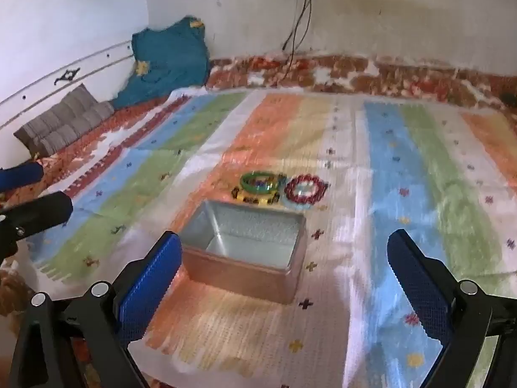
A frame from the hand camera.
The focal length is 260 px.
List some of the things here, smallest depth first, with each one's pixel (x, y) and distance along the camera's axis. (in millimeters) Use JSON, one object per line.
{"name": "metal loaf pan", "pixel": [245, 250], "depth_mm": 345}
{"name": "red beaded bracelet", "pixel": [321, 186], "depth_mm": 451}
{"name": "green bracelet", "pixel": [254, 182], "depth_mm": 466}
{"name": "teal pillow", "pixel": [176, 56], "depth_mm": 1035}

